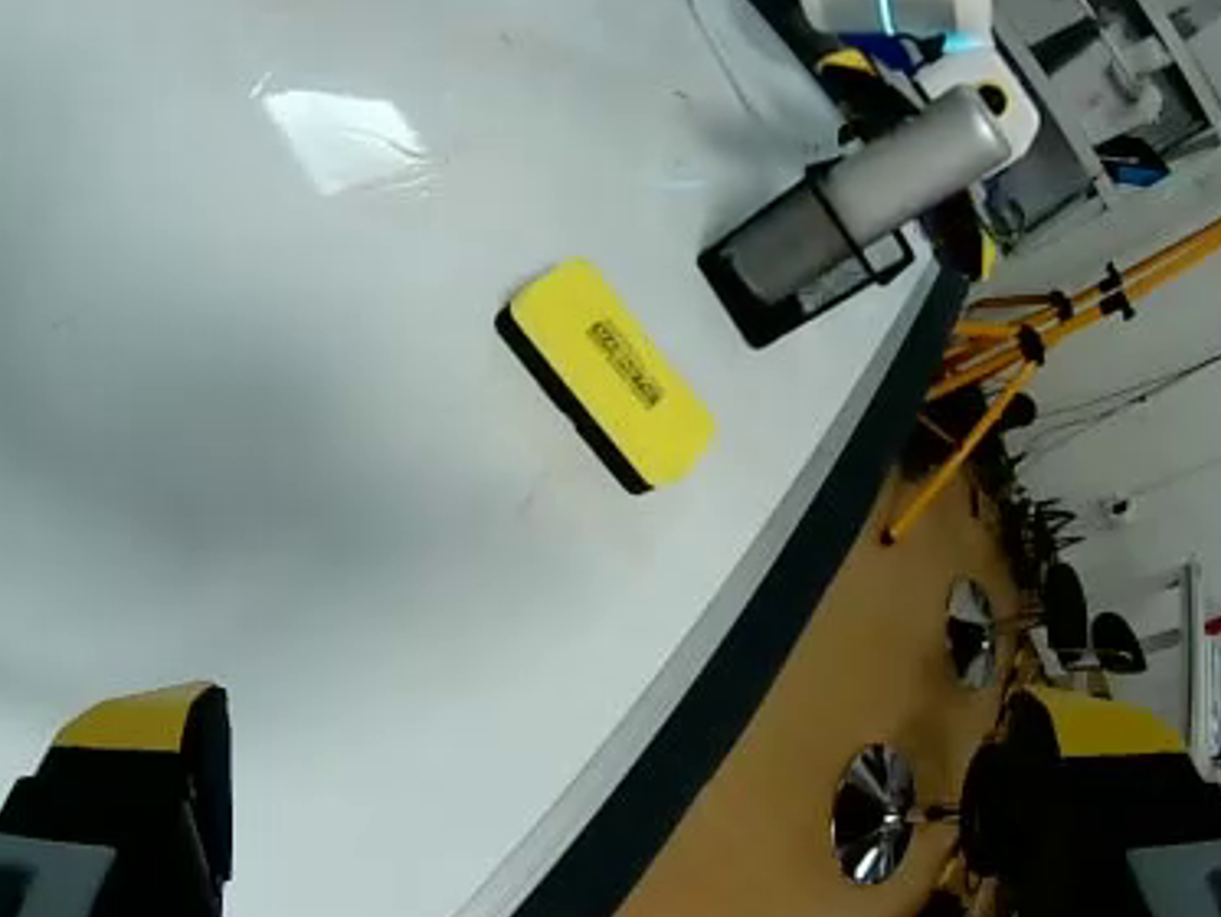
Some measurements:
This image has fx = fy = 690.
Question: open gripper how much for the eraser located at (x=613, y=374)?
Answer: 2.1 in.

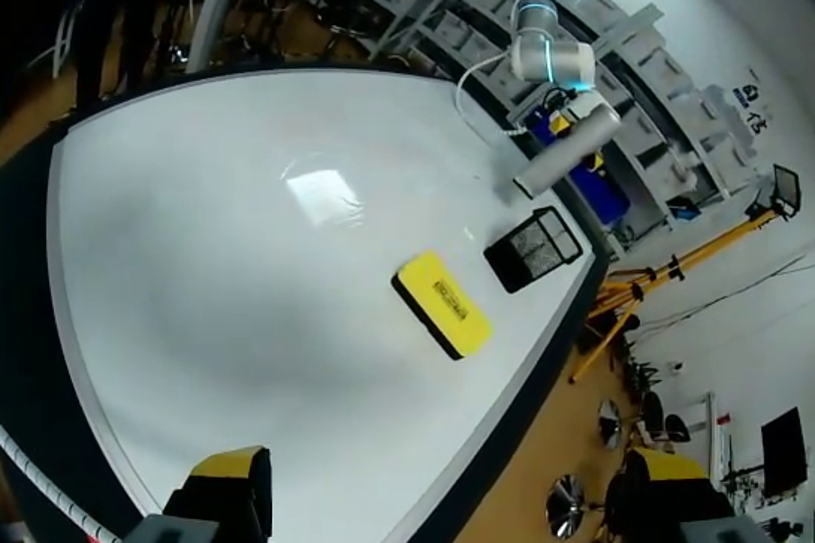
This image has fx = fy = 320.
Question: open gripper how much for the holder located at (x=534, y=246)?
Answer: 2.9 in.

